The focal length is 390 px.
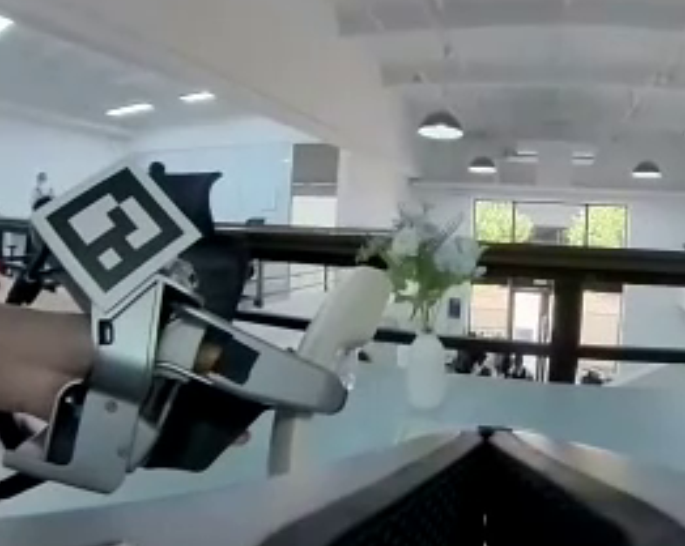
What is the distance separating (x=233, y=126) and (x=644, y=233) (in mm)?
6810

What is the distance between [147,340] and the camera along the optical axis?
0.635 feet

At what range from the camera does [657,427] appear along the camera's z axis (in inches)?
17.78

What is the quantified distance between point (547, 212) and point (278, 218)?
4410mm

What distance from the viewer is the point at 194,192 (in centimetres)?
94.0

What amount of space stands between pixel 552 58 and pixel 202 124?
554.3cm

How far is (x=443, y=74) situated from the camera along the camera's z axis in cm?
513.2

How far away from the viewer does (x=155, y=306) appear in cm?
19.9

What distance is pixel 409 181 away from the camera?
282.36 inches

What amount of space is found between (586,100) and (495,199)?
2.357 metres

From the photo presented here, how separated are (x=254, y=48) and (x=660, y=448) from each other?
4.527 m

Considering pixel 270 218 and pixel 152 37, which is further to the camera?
pixel 270 218

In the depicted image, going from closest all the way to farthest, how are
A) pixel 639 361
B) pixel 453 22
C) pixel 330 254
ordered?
pixel 639 361 < pixel 330 254 < pixel 453 22

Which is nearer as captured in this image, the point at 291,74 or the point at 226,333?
the point at 226,333

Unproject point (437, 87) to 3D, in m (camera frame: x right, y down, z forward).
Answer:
(1.294, -2.781, 5.428)

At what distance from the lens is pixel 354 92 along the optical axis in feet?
17.483

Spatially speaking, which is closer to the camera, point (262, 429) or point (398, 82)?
point (262, 429)

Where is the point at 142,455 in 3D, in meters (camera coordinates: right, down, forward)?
(-0.109, 0.094, 0.206)

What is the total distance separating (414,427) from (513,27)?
4754mm

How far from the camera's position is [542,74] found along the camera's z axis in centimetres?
440.6

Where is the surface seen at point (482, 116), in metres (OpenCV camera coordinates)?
(2.105, -2.514, 5.697)

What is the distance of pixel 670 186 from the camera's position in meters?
4.692

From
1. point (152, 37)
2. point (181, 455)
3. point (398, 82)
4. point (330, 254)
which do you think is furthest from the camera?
point (398, 82)
